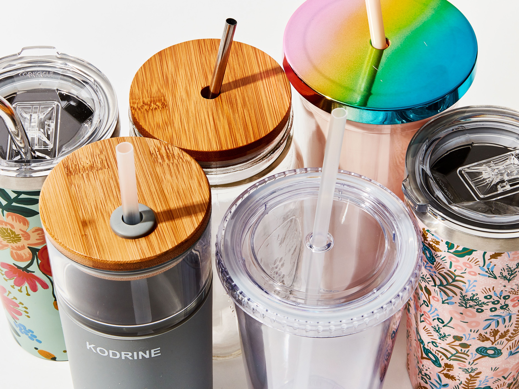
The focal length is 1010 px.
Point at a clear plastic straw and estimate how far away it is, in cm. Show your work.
Position in the image: (329, 177)
Edges: (317, 247), (339, 108)
Size in pixels = √((339 - 317)² + (247 - 108)²) = 141 px
Real size ≈ 7.0 cm
Depth = focal length · real size / size in pixels = 1010 · 7.0 / 141 = 50.1 cm
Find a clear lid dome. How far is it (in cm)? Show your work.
Position in the image: (289, 262)
Edges: (216, 248), (417, 260)
Size in pixels = √((417 - 216)² + (260 - 248)²) = 201 px
Real size ≈ 10.7 cm
Depth = focal length · real size / size in pixels = 1010 · 10.7 / 201 = 53.8 cm
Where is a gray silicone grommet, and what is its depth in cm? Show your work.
Position in the image: (135, 228)
Edges: (110, 226), (154, 220)
Size in pixels = √((154 - 110)² + (226 - 220)²) = 44 px
Real size ≈ 2.1 cm
Depth = focal length · real size / size in pixels = 1010 · 2.1 / 44 = 48.2 cm
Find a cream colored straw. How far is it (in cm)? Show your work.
Position in the image: (127, 183)
Edges: (123, 141), (132, 224)
Size in pixels = √((132 - 123)² + (224 - 141)²) = 83 px
Real size ≈ 3.8 cm
Depth = focal length · real size / size in pixels = 1010 · 3.8 / 83 = 46.2 cm
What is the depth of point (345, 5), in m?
0.624
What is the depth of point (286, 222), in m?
0.568
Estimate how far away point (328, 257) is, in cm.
56.1
